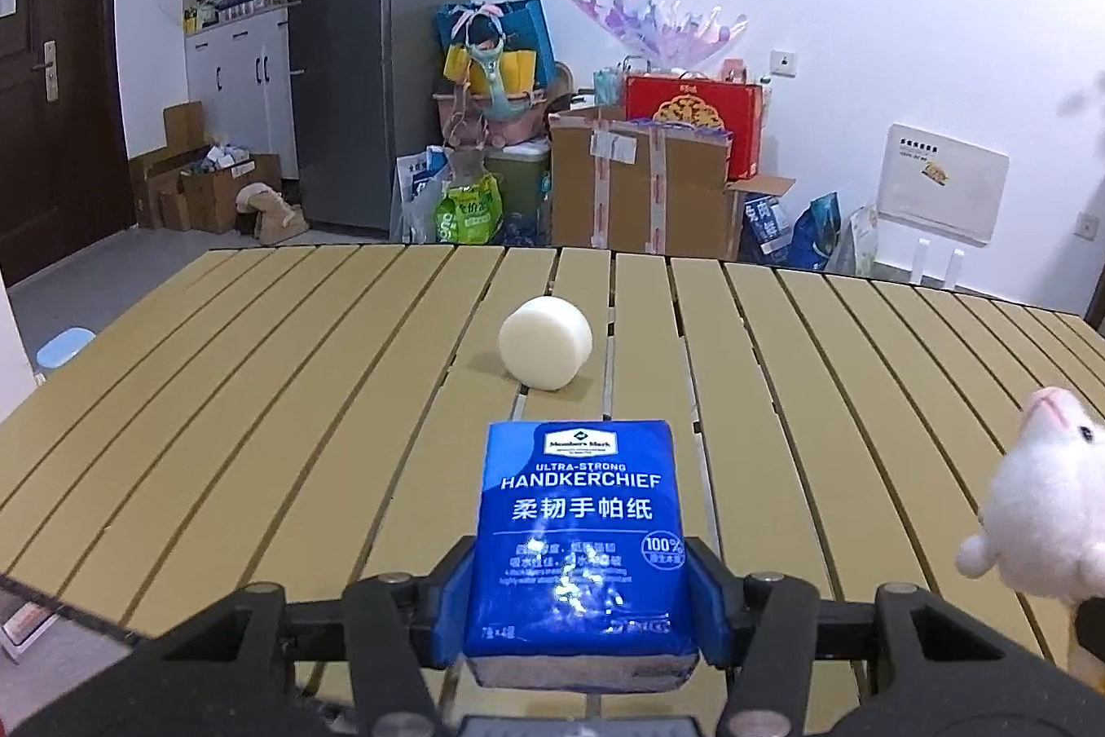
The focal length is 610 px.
Question: How far apart are the table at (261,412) and the tissue pack at (583,551) in real space, point to point (centimeters)? Tell me briefly.
Answer: ~34.2 cm

Question: Estimate the distance from the camera to the white cylinder. Answer in centimeters. Tell me briefly.
Answer: Estimated at 41.0 cm.

Question: Before I do anything, I need to know how wide the white cylinder is. Answer in centimeters. Tell me briefly.
Answer: About 6.1 cm.

Question: How wide is the tissue pack, so I know how far to open the claw (centimeters)? Tell me briefly.
Answer: 4.9 cm or so.

Question: Given the table and the toy, return the one farther from the camera. Tell me briefly.
Answer: My answer is the table.

